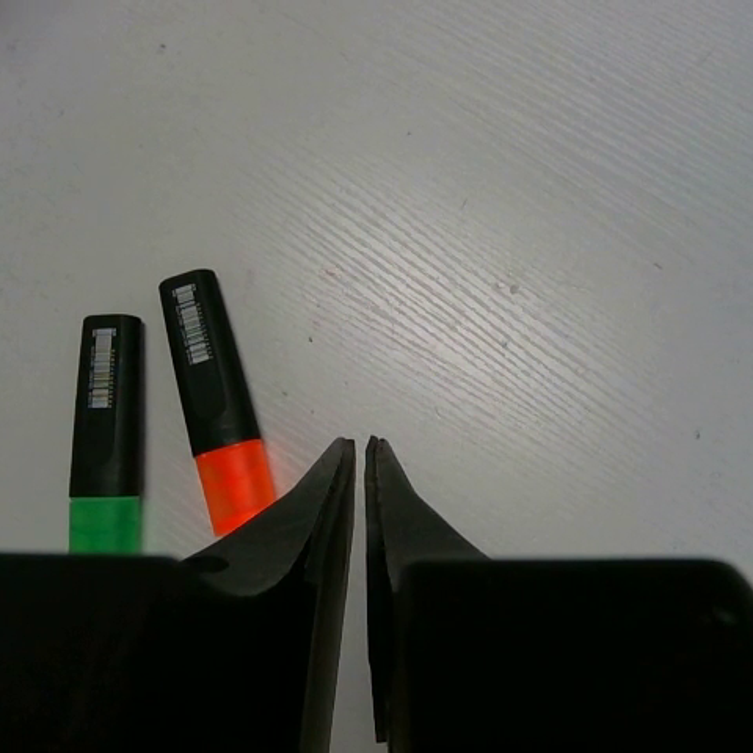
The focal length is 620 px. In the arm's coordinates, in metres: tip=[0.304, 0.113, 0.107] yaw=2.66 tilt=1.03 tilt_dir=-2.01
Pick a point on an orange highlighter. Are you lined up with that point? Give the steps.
Orange highlighter: at (226, 446)
Where the gripper would land if lowered vertically: (386, 461)
Error right in the image ~ -0.059 m
Error up in the image ~ 0.005 m
Image right, in the arm's axes = (cos(yaw), sin(yaw)) = (cos(2.66), sin(2.66)) = (-0.886, 0.463)
Image up, in the arm's axes = (-sin(yaw), cos(yaw)) = (-0.463, -0.886)
Move = error right * image right + error up * image up = -0.059 * (-0.886, 0.463) + 0.005 * (-0.463, -0.886) = (0.050, -0.032) m
Target = tip + move = (0.304, 0.113) + (0.050, -0.032) = (0.354, 0.081) m
Length of the move = sqrt(0.050**2 + (-0.032)**2) = 0.059 m
Lined up (within 0.02 m)? 0.059 >= 0.02, so no
